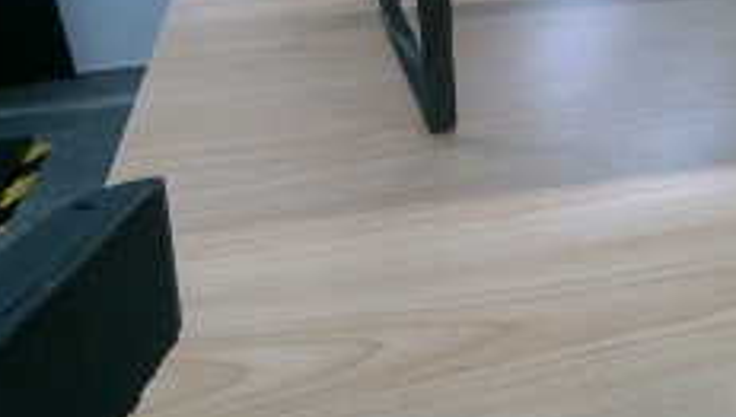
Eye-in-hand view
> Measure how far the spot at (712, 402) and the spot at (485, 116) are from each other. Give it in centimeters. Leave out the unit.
18.3
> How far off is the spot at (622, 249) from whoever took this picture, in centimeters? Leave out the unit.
24.4
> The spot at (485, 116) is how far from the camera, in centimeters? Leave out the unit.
33.6
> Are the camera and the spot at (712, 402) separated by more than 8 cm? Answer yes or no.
Yes.
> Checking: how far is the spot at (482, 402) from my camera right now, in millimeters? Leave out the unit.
194
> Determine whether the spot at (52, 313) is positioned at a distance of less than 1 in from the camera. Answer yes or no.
No.
